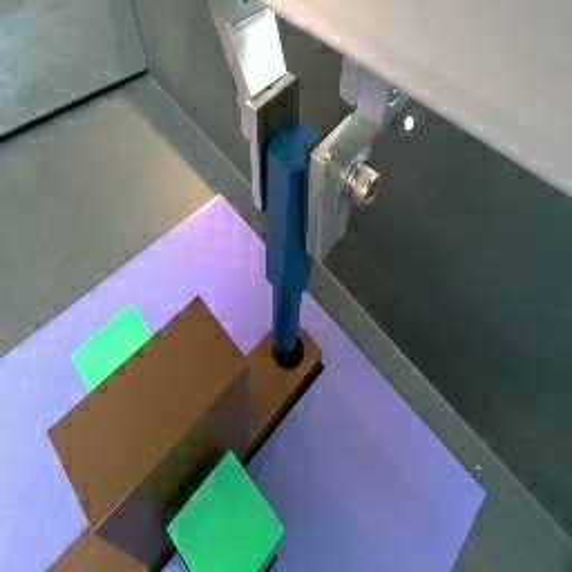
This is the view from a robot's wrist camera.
> Q: distance between the spot at (430, 293) and the spot at (284, 369), in metres? Format: JSON
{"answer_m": 0.126}
> please estimate depth for the spot at (367, 99)
(Unit: metres) Format: JSON
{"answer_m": 0.099}
> Estimate, in the real 3D scene, the distance from the spot at (367, 99) to the spot at (220, 217). (Unit: metres) Format: JSON
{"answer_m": 0.178}
> Estimate the real-world distance between the spot at (164, 497) and the spot at (130, 121). (Unit: metres) Format: JSON
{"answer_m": 0.350}
> Which has the lower depth value, the spot at (220, 217) or the spot at (284, 369)? Format: JSON
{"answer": "spot at (284, 369)"}
> Tell me which of the spot at (170, 81) and the spot at (164, 497) sits nearer to the lens. Format: JSON
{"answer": "spot at (164, 497)"}
> Which has the larger distance to the camera, the spot at (130, 121) or the spot at (430, 293)? Format: JSON
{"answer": "spot at (130, 121)"}
